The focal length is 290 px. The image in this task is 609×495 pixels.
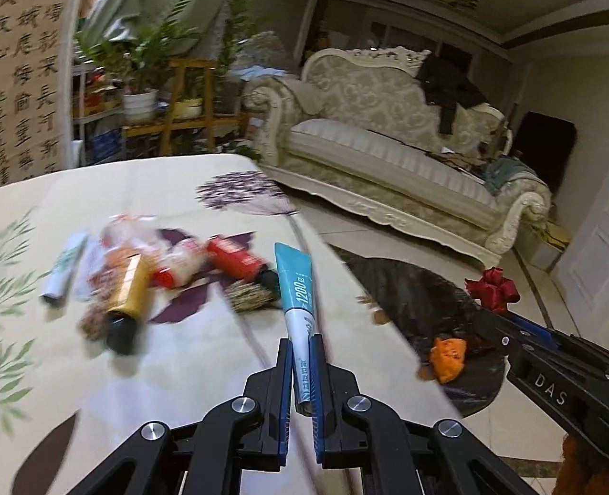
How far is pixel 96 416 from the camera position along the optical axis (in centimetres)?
11.0

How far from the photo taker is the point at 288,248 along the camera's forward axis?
16.6cm

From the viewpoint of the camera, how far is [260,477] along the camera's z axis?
0.112 m

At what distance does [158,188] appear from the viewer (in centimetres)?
32.1

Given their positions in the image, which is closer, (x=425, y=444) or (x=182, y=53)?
(x=425, y=444)

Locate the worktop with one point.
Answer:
[34,361]

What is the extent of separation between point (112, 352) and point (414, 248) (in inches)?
65.83

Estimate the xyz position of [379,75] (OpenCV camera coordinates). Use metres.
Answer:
(0.545, -1.267, 1.830)

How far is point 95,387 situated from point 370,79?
2245 millimetres

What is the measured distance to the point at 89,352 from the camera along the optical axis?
0.460ft

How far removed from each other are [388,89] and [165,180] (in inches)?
77.97

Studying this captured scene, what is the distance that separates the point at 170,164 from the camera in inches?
15.22

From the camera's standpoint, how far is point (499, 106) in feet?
12.676

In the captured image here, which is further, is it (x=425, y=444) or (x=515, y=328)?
(x=515, y=328)

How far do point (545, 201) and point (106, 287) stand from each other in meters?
1.947

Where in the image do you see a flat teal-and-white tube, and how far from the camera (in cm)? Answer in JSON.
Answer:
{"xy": [297, 289], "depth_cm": 14.1}

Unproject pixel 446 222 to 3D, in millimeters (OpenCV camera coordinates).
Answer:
(801, -154, 1519)

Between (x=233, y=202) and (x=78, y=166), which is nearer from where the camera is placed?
(x=233, y=202)

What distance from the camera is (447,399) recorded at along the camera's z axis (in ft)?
0.557
